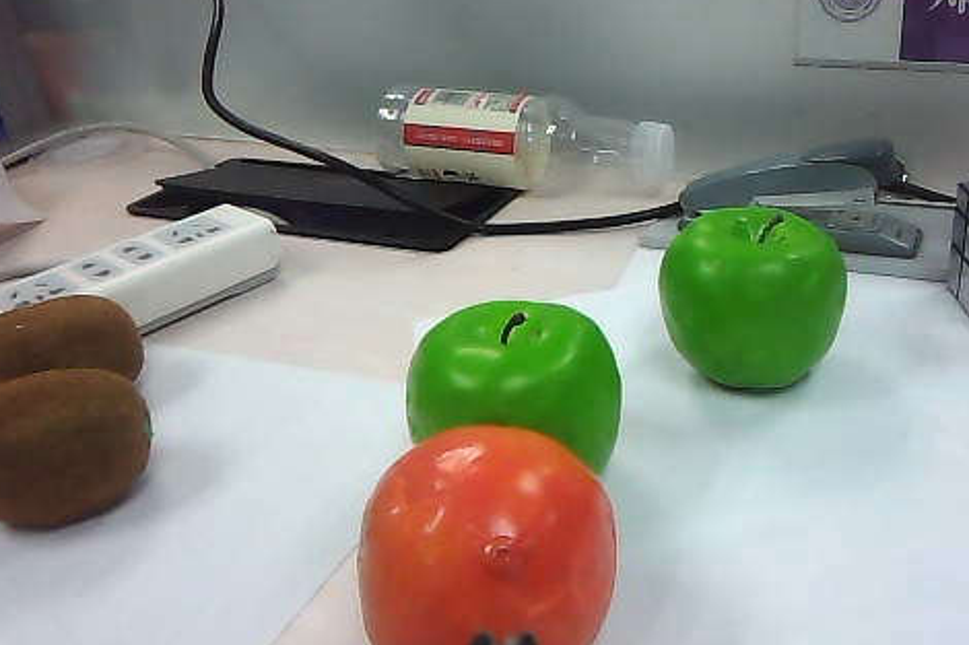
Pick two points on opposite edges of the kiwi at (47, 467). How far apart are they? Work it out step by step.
Actual size ≈ 5.9 cm
Edge pixels: (47, 371), (47, 526)
Size in the image = 526 - 371 = 155 px
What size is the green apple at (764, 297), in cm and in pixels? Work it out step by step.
Actual size ≈ 7.6 cm
Edge pixels: (660, 297), (844, 297)
Size in the image = 844 - 660 = 184 px
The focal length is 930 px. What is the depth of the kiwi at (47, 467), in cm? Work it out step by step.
Depth = focal length · actual size / size in the image = 930 · 5.9 / 155 = 35.4 cm
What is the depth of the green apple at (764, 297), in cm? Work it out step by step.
Depth = focal length · actual size / size in the image = 930 · 7.6 / 184 = 38.4 cm
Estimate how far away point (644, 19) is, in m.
0.606
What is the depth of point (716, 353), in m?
0.393
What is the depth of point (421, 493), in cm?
25.5
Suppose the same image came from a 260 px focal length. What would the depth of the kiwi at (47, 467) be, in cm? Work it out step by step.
Depth = focal length · actual size / size in the image = 260 · 5.9 / 155 = 9.9 cm
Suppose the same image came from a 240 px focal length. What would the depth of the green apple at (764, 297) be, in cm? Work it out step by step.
Depth = focal length · actual size / size in the image = 240 · 7.6 / 184 = 9.9 cm
